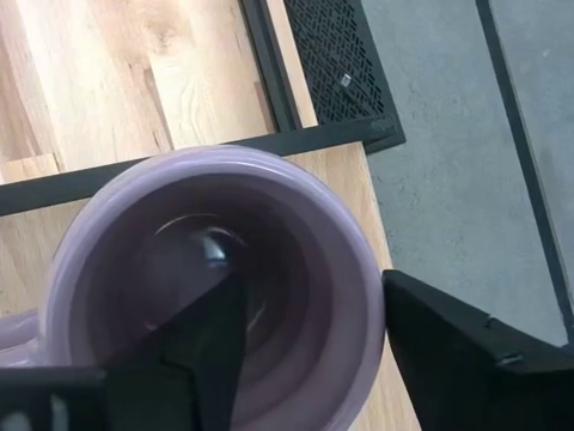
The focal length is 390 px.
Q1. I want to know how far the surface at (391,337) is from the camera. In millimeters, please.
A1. Roughly 97 mm.

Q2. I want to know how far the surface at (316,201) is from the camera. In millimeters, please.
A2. Roughly 99 mm.

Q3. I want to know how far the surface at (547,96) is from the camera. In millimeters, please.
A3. Roughly 1751 mm.

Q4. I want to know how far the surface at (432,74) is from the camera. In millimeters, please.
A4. Roughly 1535 mm.

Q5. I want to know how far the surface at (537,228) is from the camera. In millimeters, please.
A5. Roughly 1665 mm.

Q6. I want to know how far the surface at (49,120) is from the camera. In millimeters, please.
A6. Roughly 305 mm.

